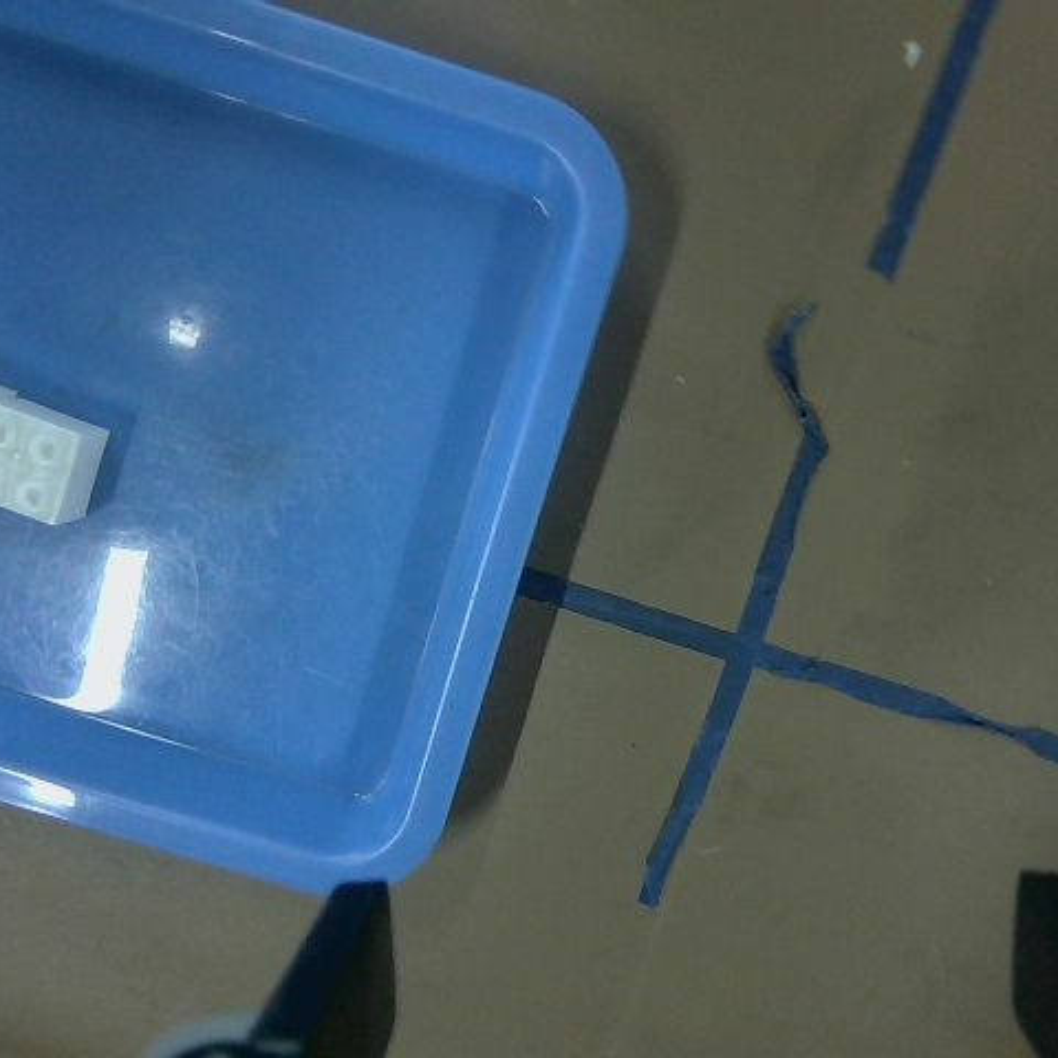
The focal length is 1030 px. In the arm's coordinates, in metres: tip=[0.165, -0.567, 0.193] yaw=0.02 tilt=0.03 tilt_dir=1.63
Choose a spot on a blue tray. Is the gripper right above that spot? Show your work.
Blue tray: pixel (296, 252)
Going straight down, the gripper lands at: (658, 647)
Gap right in the image: about -0.116 m
Gap up in the image: about 0.137 m
Image right, in the arm's axes = (cos(yaw), sin(yaw)) = (cos(0.02), sin(0.02)) = (1.000, 0.020)
Image up, in the arm's axes = (-sin(yaw), cos(yaw)) = (-0.020, 1.000)
Move = gap right * image right + gap up * image up = -0.116 * (1.000, 0.020) + 0.137 * (-0.020, 1.000) = (-0.119, 0.135) m
New position = tip + move = (0.165, -0.567) + (-0.119, 0.135) = (0.046, -0.432) m
Distance to move = sqrt((-0.119)^2 + 0.135^2) = 0.180 m
Lined up (within 0.02 m)? 0.180 >= 0.02, so no
